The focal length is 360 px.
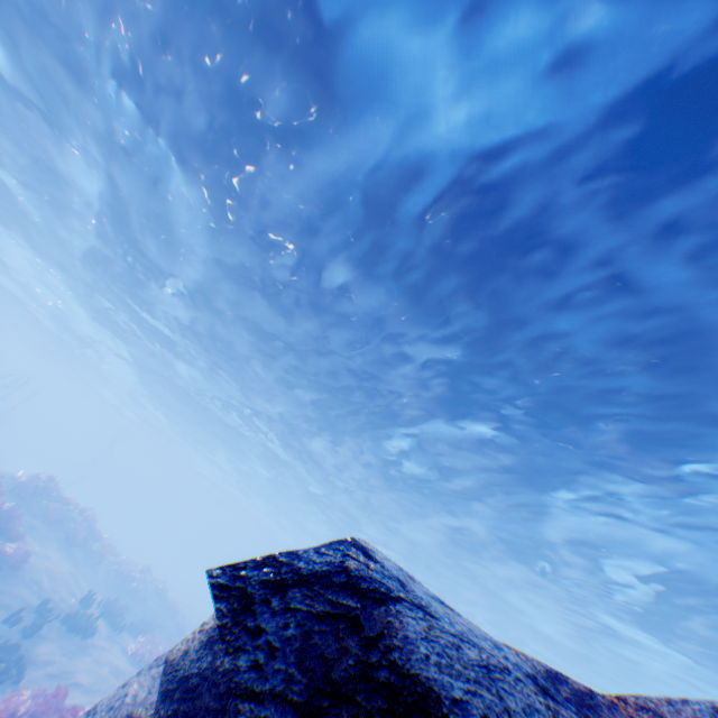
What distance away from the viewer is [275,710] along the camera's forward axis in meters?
1.33

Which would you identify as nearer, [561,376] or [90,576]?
[561,376]

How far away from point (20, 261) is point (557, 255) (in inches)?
1402

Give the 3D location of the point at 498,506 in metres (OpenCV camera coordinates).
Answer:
(6.82, 7.20, 17.53)

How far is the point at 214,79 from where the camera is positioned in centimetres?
885

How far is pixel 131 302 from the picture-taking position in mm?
21859

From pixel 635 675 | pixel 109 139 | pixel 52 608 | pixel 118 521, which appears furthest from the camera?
pixel 118 521

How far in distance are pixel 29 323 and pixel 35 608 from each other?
4073cm

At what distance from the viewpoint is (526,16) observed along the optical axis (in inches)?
220

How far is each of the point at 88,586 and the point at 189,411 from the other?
1673 cm

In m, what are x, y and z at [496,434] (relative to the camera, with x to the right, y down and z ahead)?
(5.18, 2.85, 13.53)

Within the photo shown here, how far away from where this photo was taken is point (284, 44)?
7535mm

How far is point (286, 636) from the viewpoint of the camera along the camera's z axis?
1.54 m

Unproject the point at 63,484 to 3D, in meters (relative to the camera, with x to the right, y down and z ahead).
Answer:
(-53.52, 22.65, 65.00)

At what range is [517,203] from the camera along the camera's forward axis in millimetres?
7527

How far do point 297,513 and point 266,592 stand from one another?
155 ft

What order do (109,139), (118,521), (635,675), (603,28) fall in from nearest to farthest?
(603,28) → (109,139) → (635,675) → (118,521)

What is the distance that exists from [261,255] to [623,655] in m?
33.5

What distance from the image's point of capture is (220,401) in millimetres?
27328

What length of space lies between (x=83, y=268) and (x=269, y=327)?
14580 millimetres

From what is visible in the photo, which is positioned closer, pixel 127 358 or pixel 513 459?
pixel 513 459

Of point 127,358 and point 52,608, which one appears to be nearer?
point 52,608

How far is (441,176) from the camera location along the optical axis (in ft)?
25.9
